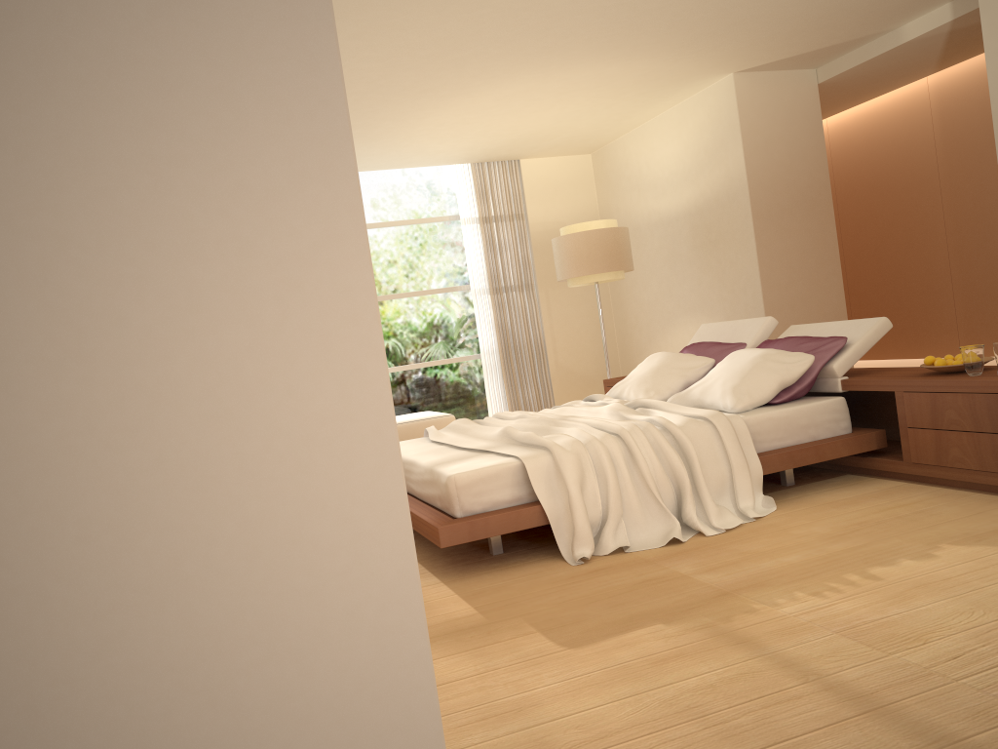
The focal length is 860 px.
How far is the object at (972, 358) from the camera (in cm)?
414.5
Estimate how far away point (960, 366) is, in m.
4.369
